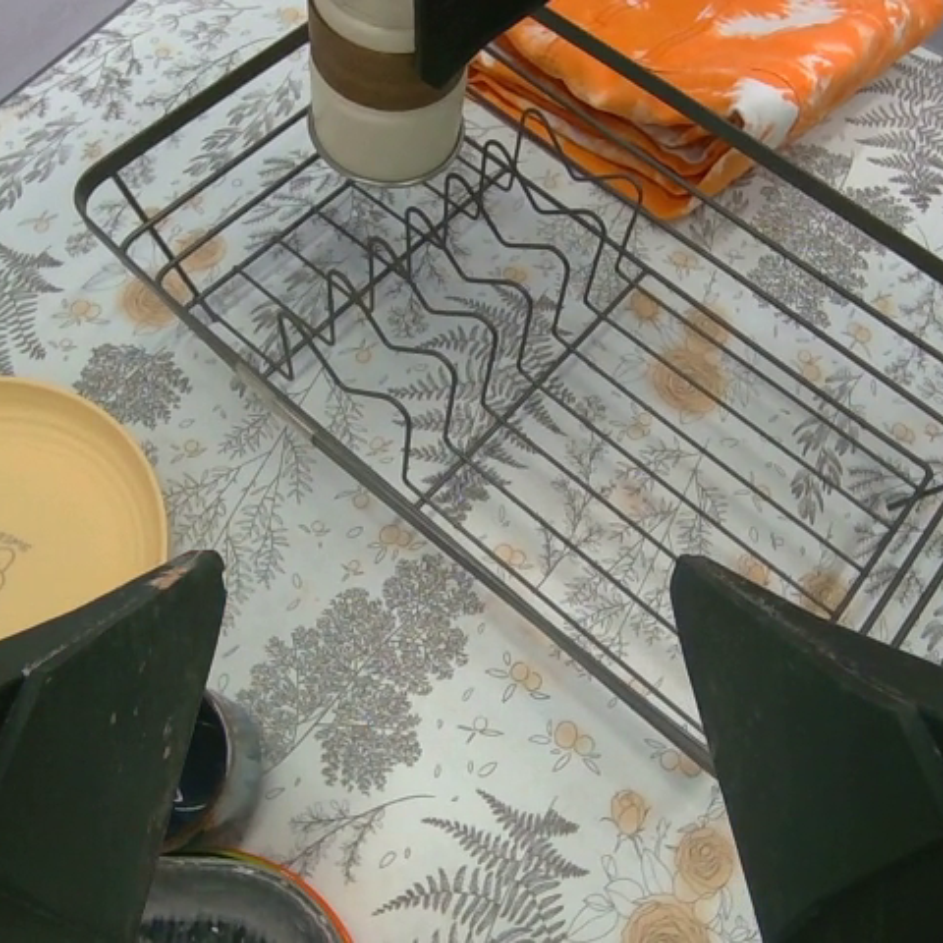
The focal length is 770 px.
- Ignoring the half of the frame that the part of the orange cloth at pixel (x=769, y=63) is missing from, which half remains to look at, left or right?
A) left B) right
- B
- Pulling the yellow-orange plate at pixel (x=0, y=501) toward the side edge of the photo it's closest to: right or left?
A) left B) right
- A
